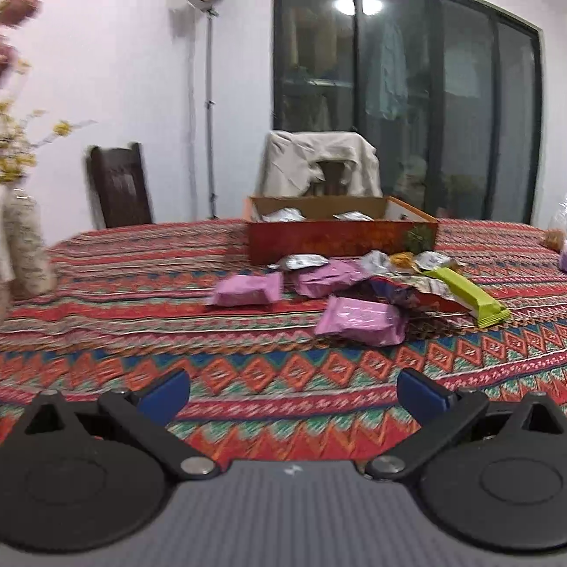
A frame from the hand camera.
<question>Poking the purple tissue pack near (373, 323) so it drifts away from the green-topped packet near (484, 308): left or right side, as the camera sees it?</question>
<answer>right</answer>
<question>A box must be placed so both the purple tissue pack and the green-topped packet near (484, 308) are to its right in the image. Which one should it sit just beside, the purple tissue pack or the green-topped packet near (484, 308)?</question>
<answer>the purple tissue pack</answer>
